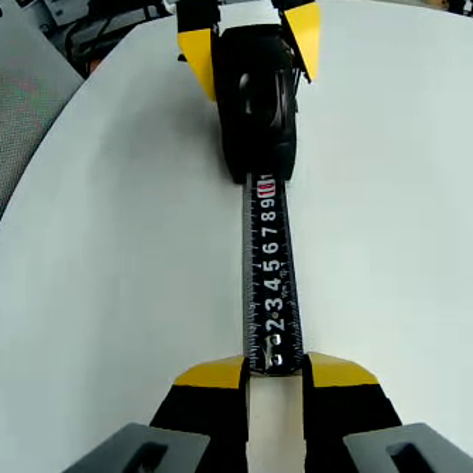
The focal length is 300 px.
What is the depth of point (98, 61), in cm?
90.5
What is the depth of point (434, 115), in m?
0.228
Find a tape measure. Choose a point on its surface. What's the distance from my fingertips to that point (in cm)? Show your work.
Where the fingertips would meet: at (276, 353), depth ≈ 12.5 cm
Tape measure: at (273, 332), depth ≈ 11.8 cm
Ahead = object depth − fingertip depth = 11.8 − 12.5 = -0.7 cm
Right of the fingertips ≈ -0.2 cm
Down from the fingertips ≈ -1.3 cm
Total distance = √(ahead² + right² + down²) = √((-0.7)² + (-0.2)² + (-1.3)²) = 1.5 cm
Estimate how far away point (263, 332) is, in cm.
11.9
